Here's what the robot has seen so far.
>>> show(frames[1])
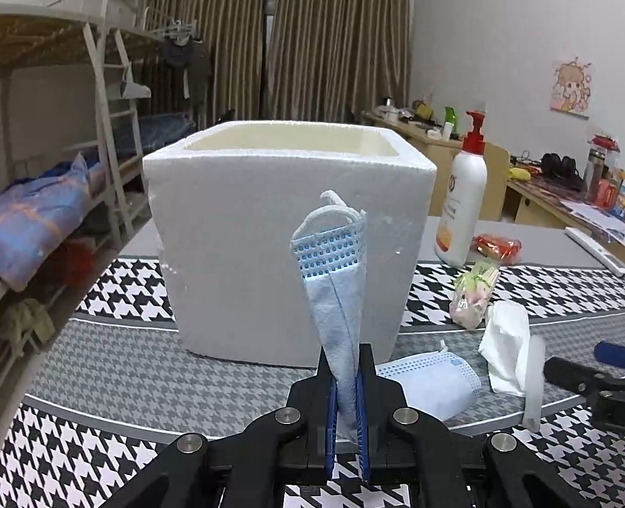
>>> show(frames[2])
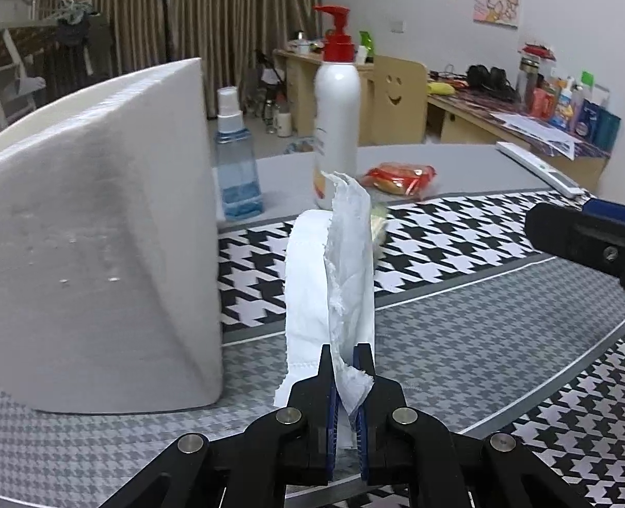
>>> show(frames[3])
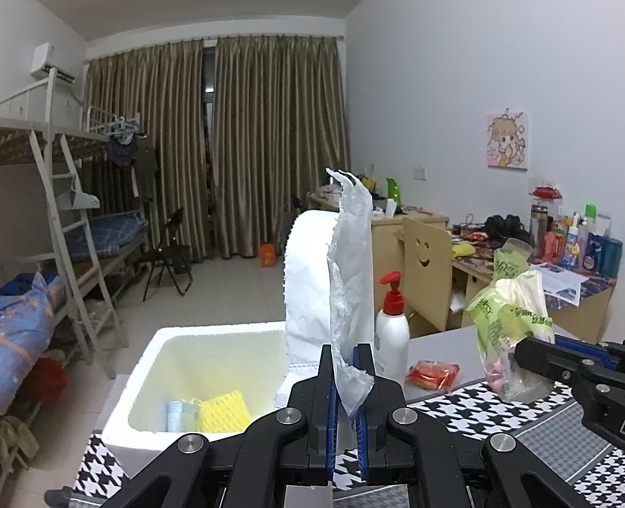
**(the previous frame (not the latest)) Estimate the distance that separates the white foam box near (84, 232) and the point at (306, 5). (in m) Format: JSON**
{"value_m": 3.92}

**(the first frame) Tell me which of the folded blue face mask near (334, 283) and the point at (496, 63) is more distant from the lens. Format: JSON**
{"value": "point at (496, 63)"}

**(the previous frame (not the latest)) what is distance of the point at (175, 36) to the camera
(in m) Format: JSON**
{"value_m": 2.60}

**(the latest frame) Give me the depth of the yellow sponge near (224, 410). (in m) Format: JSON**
{"value_m": 0.32}

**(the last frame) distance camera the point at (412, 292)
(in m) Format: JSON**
{"value_m": 1.42}

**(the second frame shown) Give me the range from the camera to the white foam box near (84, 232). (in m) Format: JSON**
{"value_m": 0.08}

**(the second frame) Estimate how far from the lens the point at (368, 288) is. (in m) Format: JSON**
{"value_m": 0.13}

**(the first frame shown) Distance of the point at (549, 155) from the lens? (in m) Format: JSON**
{"value_m": 1.10}

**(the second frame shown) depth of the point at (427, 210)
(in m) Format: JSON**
{"value_m": 0.32}

